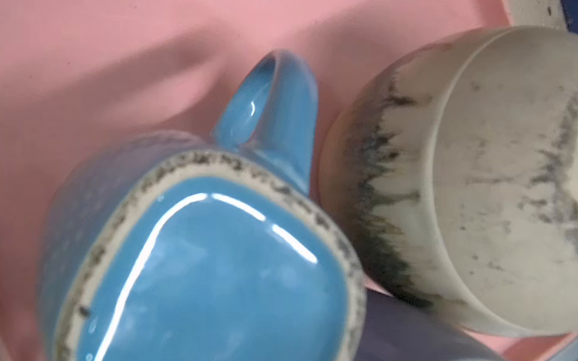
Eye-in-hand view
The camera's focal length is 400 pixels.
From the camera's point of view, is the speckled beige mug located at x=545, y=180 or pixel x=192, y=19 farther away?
pixel x=192, y=19
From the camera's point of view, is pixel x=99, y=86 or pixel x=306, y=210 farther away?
pixel x=99, y=86
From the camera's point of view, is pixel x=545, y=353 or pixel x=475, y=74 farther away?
pixel x=545, y=353
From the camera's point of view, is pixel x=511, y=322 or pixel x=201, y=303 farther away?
pixel x=511, y=322
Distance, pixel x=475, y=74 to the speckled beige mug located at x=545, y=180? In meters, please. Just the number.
0.033
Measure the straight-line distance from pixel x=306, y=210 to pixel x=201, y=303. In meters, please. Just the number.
0.023
